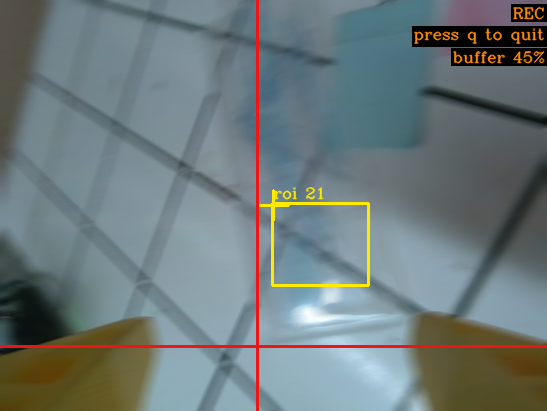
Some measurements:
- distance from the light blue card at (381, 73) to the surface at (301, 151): 6 centimeters
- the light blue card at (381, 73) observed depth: 18 centimeters
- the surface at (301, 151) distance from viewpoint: 20 centimeters
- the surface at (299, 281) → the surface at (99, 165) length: 23 centimeters
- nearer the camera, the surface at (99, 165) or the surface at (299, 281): the surface at (299, 281)
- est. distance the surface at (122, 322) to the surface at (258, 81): 18 centimeters
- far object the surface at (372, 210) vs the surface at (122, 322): the surface at (372, 210)
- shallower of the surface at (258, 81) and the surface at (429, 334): the surface at (429, 334)
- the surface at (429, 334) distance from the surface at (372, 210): 10 centimeters
